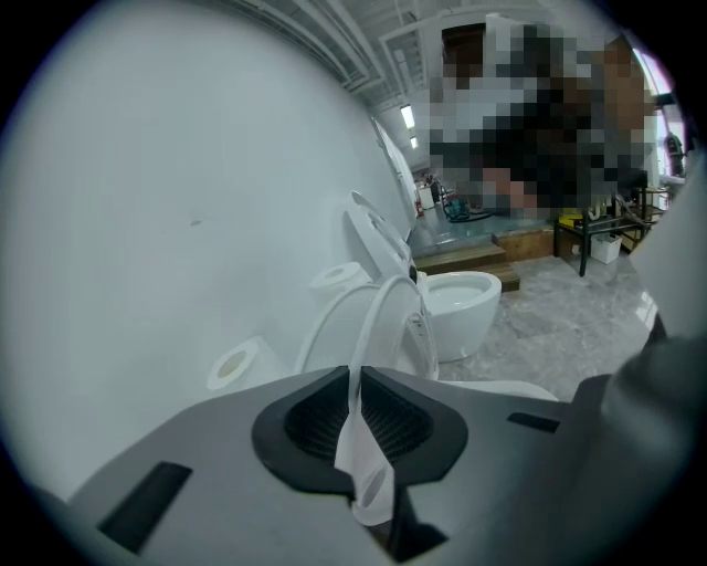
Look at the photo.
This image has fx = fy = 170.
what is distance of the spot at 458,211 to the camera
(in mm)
2525
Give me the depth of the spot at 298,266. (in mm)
514
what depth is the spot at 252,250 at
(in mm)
385
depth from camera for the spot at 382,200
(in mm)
1515
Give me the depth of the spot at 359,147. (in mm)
1270
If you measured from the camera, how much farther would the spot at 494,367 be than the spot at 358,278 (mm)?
412
